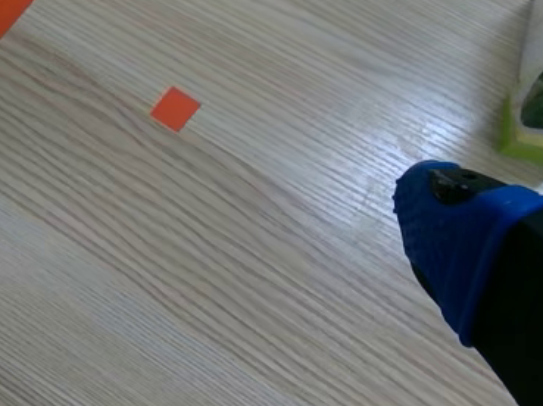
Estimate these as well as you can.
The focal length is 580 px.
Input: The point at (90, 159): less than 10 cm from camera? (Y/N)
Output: N
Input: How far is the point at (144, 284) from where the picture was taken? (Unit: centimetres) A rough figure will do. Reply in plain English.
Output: That's 28 cm.
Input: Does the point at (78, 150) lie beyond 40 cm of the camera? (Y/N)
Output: N
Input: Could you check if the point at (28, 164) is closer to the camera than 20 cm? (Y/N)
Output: N
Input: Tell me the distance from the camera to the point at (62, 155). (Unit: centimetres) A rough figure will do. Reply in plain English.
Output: Approximately 29 cm.
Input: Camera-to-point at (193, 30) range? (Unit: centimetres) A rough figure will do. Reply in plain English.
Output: Its depth is about 32 cm.
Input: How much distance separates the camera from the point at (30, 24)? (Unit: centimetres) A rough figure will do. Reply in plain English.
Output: About 31 cm from the camera.
